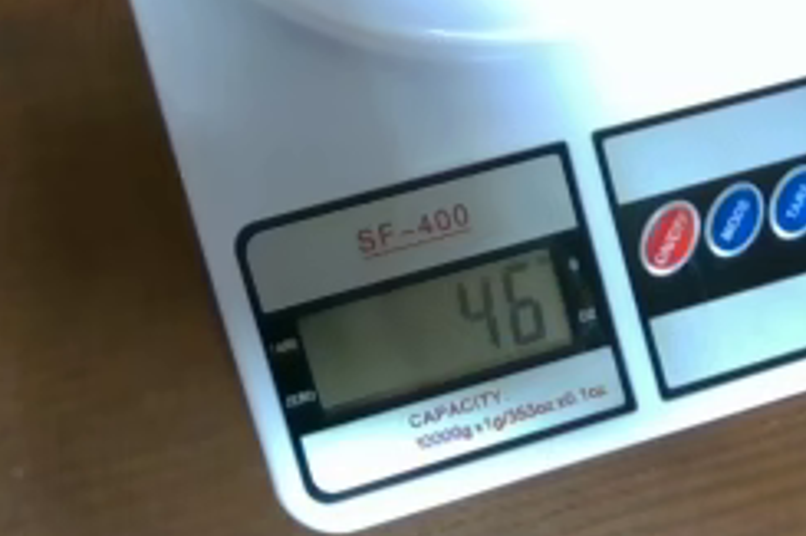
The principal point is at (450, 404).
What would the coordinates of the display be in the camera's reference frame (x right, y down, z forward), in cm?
[0.1, -1.5, 20.8]
